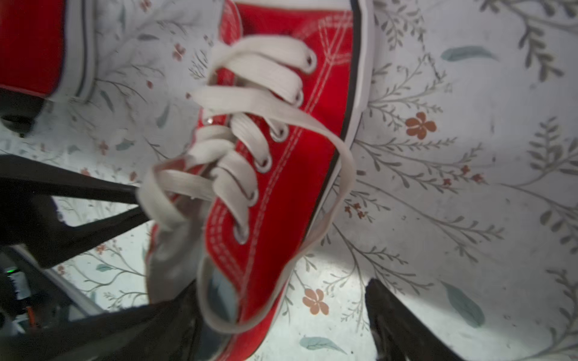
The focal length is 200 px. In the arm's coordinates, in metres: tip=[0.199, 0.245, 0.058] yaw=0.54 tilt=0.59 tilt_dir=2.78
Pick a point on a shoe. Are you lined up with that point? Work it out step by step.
Shoe: at (233, 199)
Where the gripper would land: (314, 254)
Offset right in the image ≈ -0.016 m
Offset up in the image ≈ 0.042 m
Image right, in the arm's axes = (cos(yaw), sin(yaw)) = (cos(0.54), sin(0.54)) = (0.858, 0.514)
Image up, in the arm's axes = (-sin(yaw), cos(yaw)) = (-0.514, 0.858)
Move = offset right · image right + offset up · image up = -0.016 · (0.858, 0.514) + 0.042 · (-0.514, 0.858) = (-0.035, 0.028) m
Goal = tip + move = (0.199, 0.245) + (-0.035, 0.028) = (0.164, 0.273) m
Distance to move = √((-0.035)² + 0.028²) = 0.045 m
Lined up (within 0.02 m)? 0.045 ≥ 0.02, so no
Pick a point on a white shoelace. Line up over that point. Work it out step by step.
White shoelace: at (256, 57)
Where the gripper would land: (314, 254)
Offset right in the image ≈ -0.012 m
Offset up in the image ≈ 0.100 m
Image right, in the arm's axes = (cos(yaw), sin(yaw)) = (cos(0.54), sin(0.54)) = (0.858, 0.514)
Image up, in the arm's axes = (-sin(yaw), cos(yaw)) = (-0.514, 0.858)
Move = offset right · image right + offset up · image up = -0.012 · (0.858, 0.514) + 0.100 · (-0.514, 0.858) = (-0.062, 0.080) m
Goal = tip + move = (0.199, 0.245) + (-0.062, 0.080) = (0.137, 0.325) m
Distance to move = √((-0.062)² + 0.080²) = 0.101 m
Lined up before moving (within 0.02 m)? 0.101 ≥ 0.02, so no
